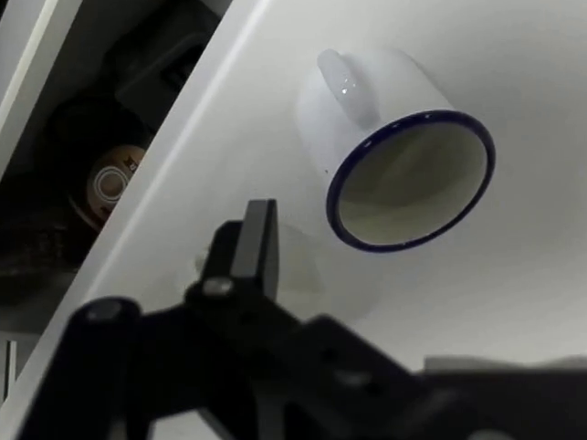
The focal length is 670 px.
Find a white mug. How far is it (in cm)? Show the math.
Position in the image: (406, 172)
Edges: (369, 49), (428, 240)
Size in the image = √((428 − 369)² + (240 − 49)²) = 200 px
Physical size ≈ 10.9 cm
Depth = focal length × physical size ÷ size in the image = 670 × 10.9 ÷ 200 = 36.5 cm
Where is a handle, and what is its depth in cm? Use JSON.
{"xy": [353, 95], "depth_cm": 31.9}
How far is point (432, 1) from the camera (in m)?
0.359
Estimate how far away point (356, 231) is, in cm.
33.7
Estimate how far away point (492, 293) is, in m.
0.559
